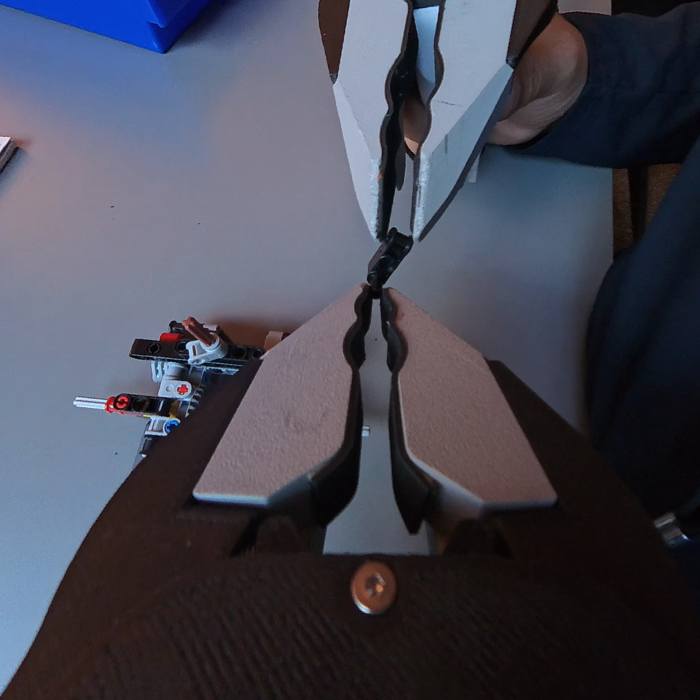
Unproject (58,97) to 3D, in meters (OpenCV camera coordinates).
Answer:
(-0.203, -0.180, 0.272)

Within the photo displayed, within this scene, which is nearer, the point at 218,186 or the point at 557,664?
the point at 557,664

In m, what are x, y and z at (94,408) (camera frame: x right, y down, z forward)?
(-0.124, 0.028, 0.200)

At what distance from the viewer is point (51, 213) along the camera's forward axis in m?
0.239

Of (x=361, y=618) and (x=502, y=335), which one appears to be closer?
(x=361, y=618)

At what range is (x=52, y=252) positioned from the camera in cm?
23.1

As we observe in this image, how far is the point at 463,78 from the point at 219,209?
0.169 meters

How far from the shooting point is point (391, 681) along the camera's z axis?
1.75 inches

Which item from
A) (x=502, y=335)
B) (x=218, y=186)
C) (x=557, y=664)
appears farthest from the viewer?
(x=218, y=186)

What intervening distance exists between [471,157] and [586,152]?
16.7cm

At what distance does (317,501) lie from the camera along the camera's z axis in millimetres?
72

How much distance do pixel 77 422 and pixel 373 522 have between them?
0.152m

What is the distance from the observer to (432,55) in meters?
0.155

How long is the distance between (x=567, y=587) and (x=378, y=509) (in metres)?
0.137

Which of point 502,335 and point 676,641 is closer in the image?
point 676,641

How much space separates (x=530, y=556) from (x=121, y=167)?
0.986 feet

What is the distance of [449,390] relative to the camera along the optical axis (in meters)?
0.086

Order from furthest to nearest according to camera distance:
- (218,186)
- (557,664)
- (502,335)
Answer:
(218,186)
(502,335)
(557,664)

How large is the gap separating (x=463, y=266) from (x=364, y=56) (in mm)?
122

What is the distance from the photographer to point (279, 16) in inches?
11.72

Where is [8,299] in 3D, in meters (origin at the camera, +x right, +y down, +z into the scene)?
(-0.185, -0.029, 0.221)

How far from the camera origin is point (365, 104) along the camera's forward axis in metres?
0.128

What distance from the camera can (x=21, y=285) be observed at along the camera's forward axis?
0.224m
